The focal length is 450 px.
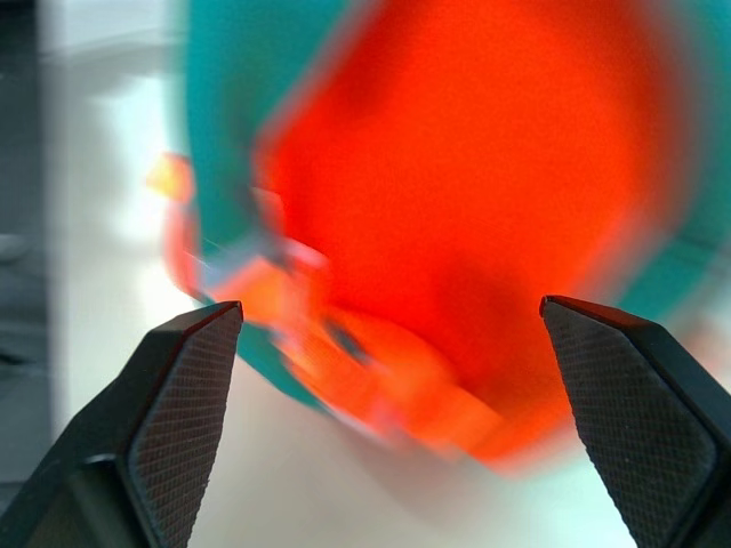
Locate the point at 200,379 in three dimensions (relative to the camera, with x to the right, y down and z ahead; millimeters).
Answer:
(-28, 19, 79)

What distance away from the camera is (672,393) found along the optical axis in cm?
6.4

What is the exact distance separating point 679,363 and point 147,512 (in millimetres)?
80

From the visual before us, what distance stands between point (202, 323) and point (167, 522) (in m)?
0.032

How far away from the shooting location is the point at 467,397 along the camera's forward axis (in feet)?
0.512

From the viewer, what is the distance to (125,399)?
63mm

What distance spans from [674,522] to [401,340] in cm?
10.7

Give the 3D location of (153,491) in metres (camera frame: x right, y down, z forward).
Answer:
(-0.028, 0.030, 0.061)

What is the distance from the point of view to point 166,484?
65mm

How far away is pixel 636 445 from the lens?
0.233 ft

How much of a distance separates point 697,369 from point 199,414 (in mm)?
80

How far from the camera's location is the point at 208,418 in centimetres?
8.3

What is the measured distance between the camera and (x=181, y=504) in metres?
0.070

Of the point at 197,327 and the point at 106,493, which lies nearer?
the point at 106,493

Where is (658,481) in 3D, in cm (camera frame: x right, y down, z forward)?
(4.4, 3.1, 6.6)

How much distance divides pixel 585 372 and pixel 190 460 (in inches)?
2.94

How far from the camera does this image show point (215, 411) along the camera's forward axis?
0.088 m

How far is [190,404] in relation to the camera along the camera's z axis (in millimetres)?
74
